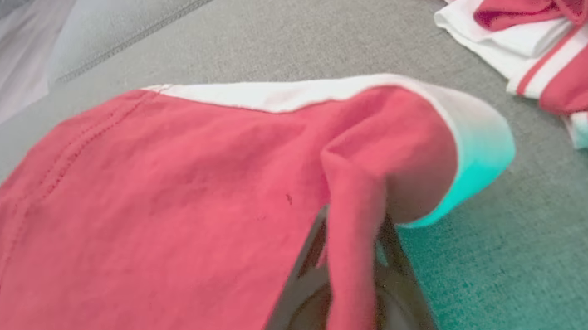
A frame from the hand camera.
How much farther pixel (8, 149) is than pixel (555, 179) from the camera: 0.189 meters.
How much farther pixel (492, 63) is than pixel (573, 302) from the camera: 0.056 meters.
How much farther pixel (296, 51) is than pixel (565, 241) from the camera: 0.116 meters.
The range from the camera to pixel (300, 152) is 0.119 meters.
